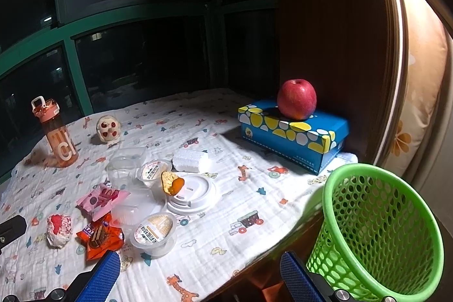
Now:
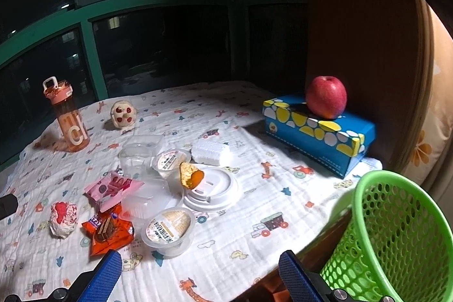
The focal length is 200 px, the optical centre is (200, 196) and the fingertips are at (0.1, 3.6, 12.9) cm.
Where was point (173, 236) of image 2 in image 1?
[158, 238]
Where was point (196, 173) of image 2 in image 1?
[176, 181]
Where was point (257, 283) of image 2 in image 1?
[237, 276]
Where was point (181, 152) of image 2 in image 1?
[163, 162]
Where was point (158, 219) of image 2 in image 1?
[144, 223]
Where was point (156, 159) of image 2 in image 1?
[141, 170]
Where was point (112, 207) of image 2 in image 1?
[103, 216]
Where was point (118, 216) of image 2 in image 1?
[108, 224]
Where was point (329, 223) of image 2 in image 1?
[303, 217]
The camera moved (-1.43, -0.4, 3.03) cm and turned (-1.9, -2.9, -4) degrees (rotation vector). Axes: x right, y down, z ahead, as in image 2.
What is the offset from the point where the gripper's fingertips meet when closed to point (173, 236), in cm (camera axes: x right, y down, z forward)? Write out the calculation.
Same point in image 1: (158, 238)
Lens distortion: small
Corrected for the turn = (158, 238) rotated by (1.9, 2.9, 4) degrees = (166, 228)
Parallax in y = 228 - 236 = -8 px, too small to triangulate
Depth by eye: about 23.6 cm
Right of the camera: about -3.2 cm
Down from the camera: about 4.9 cm
Offset = (right, down, depth) - fingertips = (-3.2, 4.9, 23.6) - (0.1, 3.6, 12.9) = (-3.3, 1.3, 10.7) cm
Between the fingers? no
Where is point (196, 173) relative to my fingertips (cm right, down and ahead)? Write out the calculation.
Same point in image 1: (176, 181)
Lens distortion: small
Corrected for the turn = (176, 181) rotated by (1.9, 2.9, 4) degrees = (187, 173)
Parallax in x = 187 - 196 = -9 px, too small to triangulate
Depth by eye: about 30.0 cm
Right of the camera = (x - centre x) * depth / focal length = (196 - 200) * 30.0 / 200 = -0.6 cm
Down from the camera = (y - centre y) * depth / focal length = (173 - 196) * 30.0 / 200 = -3.5 cm
Offset = (right, down, depth) - fingertips = (-0.6, -3.5, 30.0) - (0.1, 3.6, 12.9) = (-0.7, -7.1, 17.1) cm
Between the fingers? no
